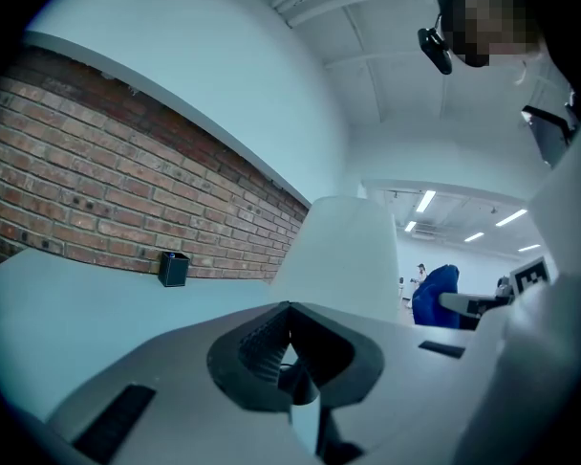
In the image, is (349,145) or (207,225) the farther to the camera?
(349,145)

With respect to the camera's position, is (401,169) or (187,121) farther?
(401,169)

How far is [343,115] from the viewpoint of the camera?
1655 mm

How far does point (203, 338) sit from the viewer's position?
0.179 ft

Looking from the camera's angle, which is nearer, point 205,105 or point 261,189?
point 205,105

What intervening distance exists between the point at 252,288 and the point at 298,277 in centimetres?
69.2

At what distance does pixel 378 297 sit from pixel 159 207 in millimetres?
744

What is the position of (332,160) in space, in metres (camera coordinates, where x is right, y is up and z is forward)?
(0.457, 0.790, 1.449)

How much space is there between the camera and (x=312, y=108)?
3.323ft

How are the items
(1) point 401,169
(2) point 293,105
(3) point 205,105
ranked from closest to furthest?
(3) point 205,105 → (2) point 293,105 → (1) point 401,169

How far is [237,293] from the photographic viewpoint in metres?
0.65

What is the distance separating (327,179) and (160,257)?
1470mm

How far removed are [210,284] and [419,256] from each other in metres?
6.37

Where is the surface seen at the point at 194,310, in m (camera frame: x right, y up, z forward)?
(-0.312, -0.256, 0.387)

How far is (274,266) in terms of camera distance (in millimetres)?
1134

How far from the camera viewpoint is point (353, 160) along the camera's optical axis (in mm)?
1866

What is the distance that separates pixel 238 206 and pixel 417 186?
2094 millimetres

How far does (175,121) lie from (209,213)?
46.1 cm

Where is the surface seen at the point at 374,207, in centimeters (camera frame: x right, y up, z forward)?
(11.4, 3.4, 18.0)

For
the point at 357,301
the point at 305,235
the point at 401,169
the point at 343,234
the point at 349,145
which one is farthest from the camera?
the point at 349,145

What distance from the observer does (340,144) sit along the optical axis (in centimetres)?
162.3

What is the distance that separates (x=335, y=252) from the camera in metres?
0.18

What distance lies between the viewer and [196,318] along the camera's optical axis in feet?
1.16
